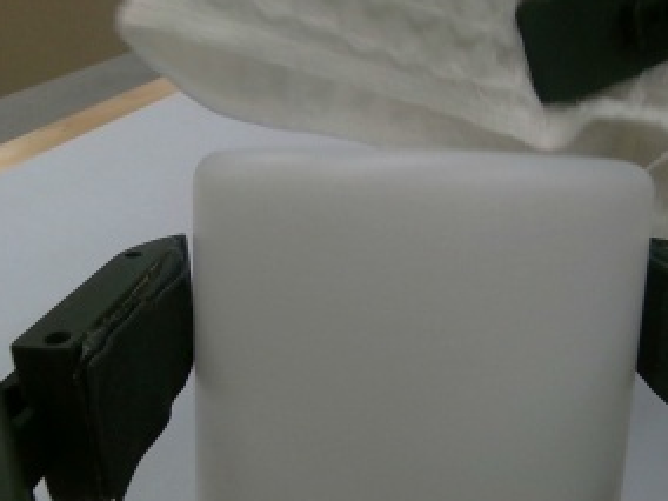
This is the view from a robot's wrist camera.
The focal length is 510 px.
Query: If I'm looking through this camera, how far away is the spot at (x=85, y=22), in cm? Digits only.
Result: 152.9
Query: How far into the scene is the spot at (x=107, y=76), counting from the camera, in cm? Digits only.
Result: 167.3
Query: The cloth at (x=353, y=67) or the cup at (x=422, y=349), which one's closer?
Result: cup
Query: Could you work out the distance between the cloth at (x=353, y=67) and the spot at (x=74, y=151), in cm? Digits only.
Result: 33.9
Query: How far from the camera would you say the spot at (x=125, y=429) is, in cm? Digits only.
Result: 7.6
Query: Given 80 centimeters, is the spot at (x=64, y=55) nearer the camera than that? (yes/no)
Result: no
